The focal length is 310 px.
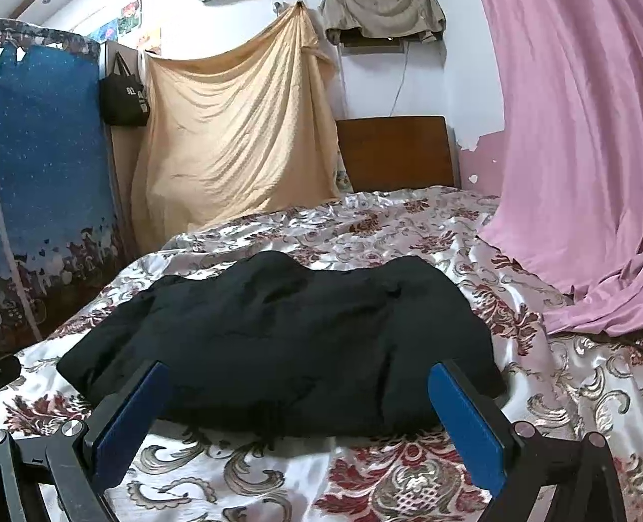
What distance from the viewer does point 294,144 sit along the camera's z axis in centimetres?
163.3

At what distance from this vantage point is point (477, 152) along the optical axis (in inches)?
60.54

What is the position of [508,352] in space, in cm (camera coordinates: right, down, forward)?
(23.6, 11.1, 32.9)

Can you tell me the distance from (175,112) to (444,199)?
158.6 cm

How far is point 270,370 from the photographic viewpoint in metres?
0.27

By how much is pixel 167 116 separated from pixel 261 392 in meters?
1.87

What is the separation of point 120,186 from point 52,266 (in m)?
0.72

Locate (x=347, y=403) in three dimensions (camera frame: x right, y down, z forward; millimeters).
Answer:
(25, 124, 252)

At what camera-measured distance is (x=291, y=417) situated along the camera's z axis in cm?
25.4

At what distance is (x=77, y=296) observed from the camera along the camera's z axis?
38.81 inches

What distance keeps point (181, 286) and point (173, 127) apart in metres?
1.57

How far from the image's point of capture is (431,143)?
5.909ft

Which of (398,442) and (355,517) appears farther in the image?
(398,442)

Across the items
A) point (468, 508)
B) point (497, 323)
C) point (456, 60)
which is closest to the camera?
point (468, 508)

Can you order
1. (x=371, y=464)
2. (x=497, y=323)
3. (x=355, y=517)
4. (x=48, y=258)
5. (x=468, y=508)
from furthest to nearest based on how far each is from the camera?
(x=48, y=258) → (x=497, y=323) → (x=371, y=464) → (x=355, y=517) → (x=468, y=508)

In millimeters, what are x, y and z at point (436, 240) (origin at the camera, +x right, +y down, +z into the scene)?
(350, -64, 904)

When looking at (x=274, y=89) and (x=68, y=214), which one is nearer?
(x=68, y=214)

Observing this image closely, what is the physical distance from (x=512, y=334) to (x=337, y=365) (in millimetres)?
263

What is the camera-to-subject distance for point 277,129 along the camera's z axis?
5.265ft

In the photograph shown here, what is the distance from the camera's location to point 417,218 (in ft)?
3.70

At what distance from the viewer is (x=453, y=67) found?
5.086ft

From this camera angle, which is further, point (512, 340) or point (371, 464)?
point (512, 340)

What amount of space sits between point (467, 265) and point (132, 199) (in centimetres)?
165.1
